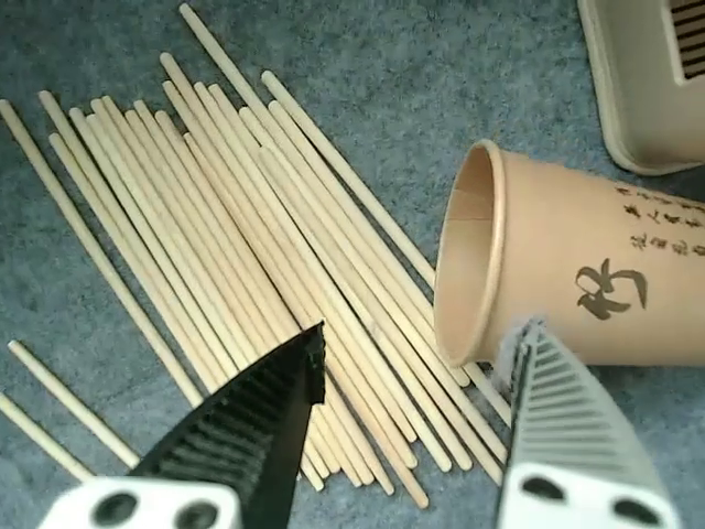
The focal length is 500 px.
The spot at (283, 287) is farther from the camera than the spot at (606, 126) by 3.1 centimetres.
The tan paper cup seen at (573, 277) lies at roughly 13.8 centimetres from the camera.
From where the picture was taken, the spot at (209, 285) is about 22.3 centimetres away.
The direct distance between the tan paper cup seen at (573, 277) and the spot at (606, 126) works out to 8.2 centimetres.
The distance separating the spot at (40, 126) and the spot at (611, 249) is roughly 23.4 centimetres.
